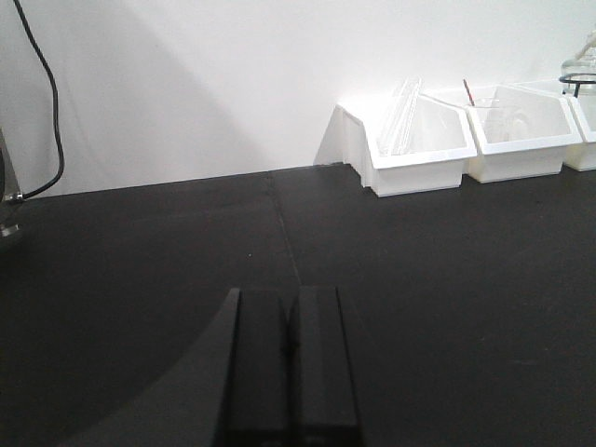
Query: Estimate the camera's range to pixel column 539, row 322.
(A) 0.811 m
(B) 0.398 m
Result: B
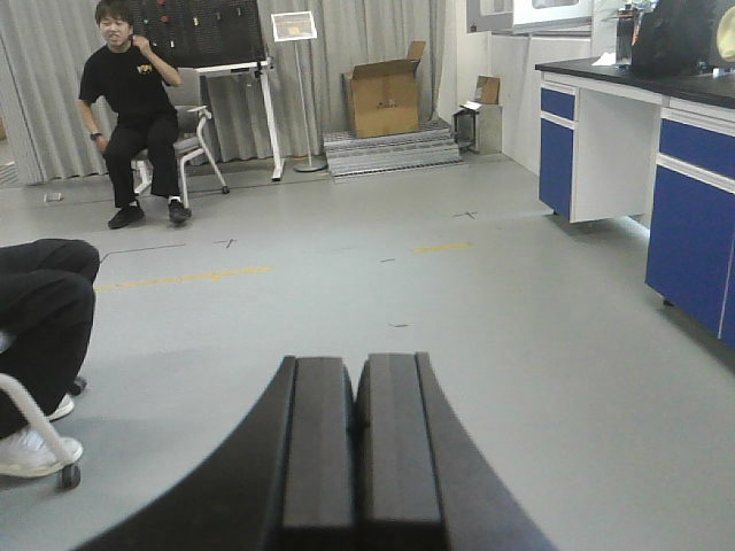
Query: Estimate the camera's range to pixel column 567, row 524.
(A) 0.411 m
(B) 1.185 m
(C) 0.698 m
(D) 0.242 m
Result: B
